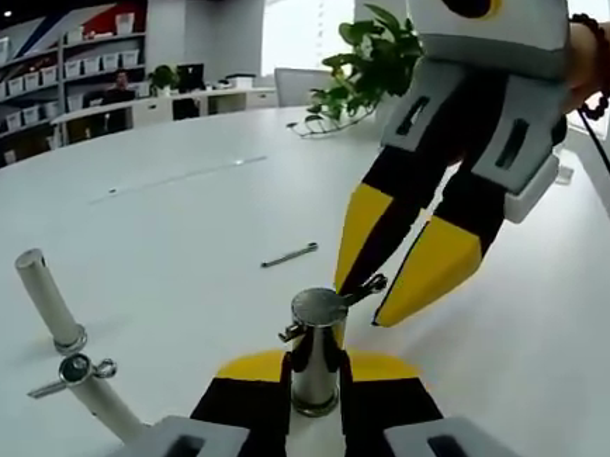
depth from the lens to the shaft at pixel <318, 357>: 4.2 inches
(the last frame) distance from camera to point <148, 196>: 13.3 inches
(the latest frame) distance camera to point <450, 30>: 3.8 inches
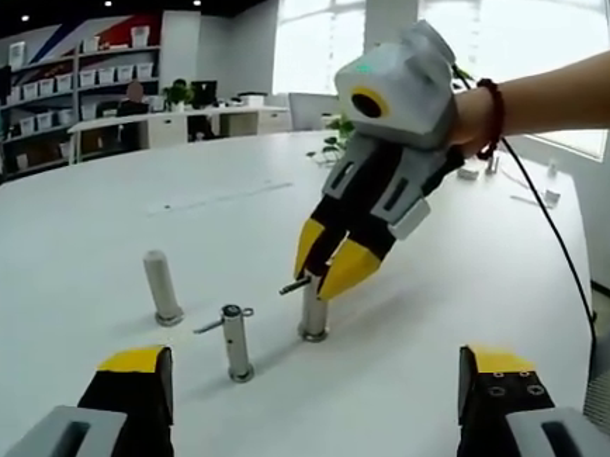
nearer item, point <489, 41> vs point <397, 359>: point <397, 359>
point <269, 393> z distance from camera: 7.2 inches
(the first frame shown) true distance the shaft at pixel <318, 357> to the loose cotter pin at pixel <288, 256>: 5.3 inches
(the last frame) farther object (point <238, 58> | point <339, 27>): point <238, 58>
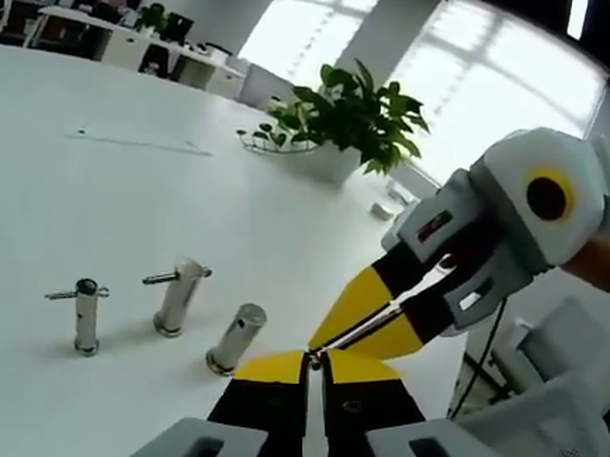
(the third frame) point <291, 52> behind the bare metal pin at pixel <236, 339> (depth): 123.7 inches
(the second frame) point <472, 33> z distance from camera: 72.1 inches
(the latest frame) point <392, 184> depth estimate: 57.7 inches
